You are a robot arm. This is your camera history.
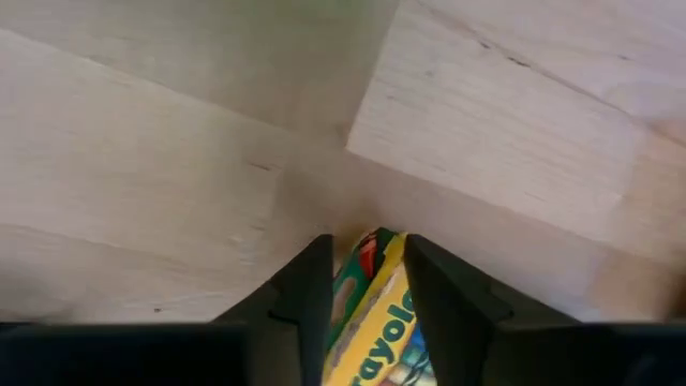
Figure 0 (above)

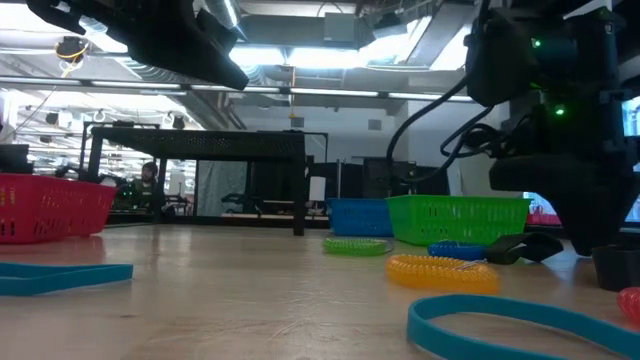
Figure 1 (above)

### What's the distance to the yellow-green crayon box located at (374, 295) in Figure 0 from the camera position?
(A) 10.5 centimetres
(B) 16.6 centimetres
(A) 10.5 centimetres

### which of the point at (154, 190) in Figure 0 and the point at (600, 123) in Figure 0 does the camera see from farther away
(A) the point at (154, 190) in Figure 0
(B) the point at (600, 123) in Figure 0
(B) the point at (600, 123) in Figure 0

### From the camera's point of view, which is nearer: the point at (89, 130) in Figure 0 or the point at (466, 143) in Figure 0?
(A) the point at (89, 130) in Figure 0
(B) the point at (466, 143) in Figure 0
(A) the point at (89, 130) in Figure 0

